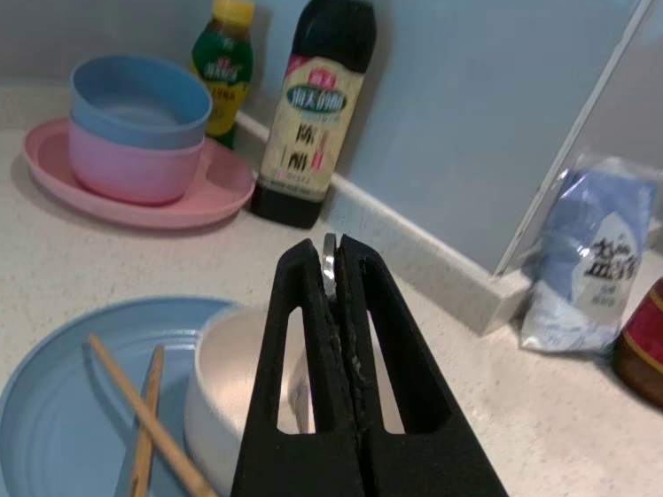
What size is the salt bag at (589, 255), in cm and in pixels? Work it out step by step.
Actual size ≈ 16.0 cm
Edge pixels: (565, 351), (614, 157)
Size in pixels = √((614 - 565)² + (351 - 157)²) = 200 px
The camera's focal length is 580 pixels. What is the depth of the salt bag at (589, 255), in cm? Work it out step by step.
Distance from the camera = focal length · actual size / size in pixels = 580 · 16.0 / 200 = 46.4 cm
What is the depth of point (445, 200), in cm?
48.8
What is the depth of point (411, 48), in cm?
48.5
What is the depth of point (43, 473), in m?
0.25
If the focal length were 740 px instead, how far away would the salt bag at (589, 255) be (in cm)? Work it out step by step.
Distance from the camera = focal length · actual size / size in pixels = 740 · 16.0 / 200 = 59.2 cm
